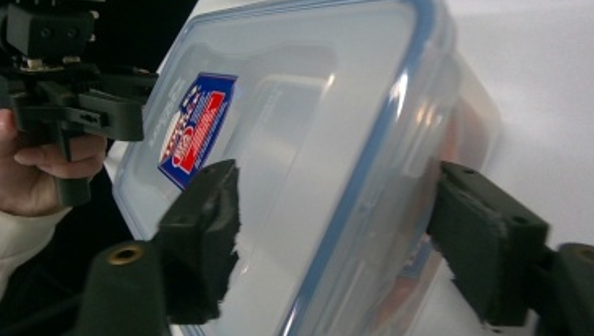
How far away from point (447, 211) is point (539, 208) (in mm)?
59

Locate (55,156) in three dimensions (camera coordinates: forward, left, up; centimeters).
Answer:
(25.0, 16.9, 0.8)

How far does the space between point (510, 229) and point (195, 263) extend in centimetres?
5.8

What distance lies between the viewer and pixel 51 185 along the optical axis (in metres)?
0.281

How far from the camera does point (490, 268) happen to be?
6.8cm

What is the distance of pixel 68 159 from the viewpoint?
245 mm

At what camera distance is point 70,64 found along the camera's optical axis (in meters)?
0.261

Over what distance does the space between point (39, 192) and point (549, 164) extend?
1.091ft

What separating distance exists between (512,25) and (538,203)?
8.1 centimetres

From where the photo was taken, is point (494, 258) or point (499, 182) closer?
point (494, 258)

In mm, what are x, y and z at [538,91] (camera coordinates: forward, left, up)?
(133, -93, 29)

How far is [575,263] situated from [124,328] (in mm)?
70

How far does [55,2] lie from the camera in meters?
0.245

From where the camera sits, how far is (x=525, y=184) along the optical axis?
0.409 ft

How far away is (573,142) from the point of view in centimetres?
11.9

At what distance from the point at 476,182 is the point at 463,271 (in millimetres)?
21

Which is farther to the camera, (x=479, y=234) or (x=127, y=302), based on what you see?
(x=479, y=234)

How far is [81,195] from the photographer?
27.5 cm

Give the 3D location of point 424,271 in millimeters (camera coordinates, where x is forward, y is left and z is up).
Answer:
(135, -49, -40)

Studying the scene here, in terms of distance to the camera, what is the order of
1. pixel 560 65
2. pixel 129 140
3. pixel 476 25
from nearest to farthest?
pixel 560 65 < pixel 476 25 < pixel 129 140

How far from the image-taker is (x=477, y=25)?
16.2cm

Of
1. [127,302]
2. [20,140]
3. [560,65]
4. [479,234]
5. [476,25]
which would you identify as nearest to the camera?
[127,302]

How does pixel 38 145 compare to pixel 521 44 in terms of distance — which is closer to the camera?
pixel 521 44
